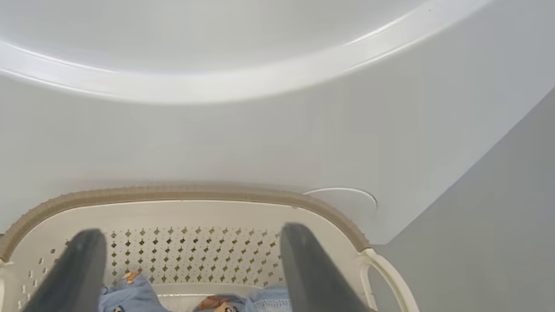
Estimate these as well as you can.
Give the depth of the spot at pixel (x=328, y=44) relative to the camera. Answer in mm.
279 mm
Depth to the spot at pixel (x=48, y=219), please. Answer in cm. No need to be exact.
30 cm
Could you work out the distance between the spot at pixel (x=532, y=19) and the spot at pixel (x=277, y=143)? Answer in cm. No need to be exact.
17 cm
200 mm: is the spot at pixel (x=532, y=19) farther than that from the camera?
Yes
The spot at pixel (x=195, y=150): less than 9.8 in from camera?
No
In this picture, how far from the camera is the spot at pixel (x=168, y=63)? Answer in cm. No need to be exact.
27 cm
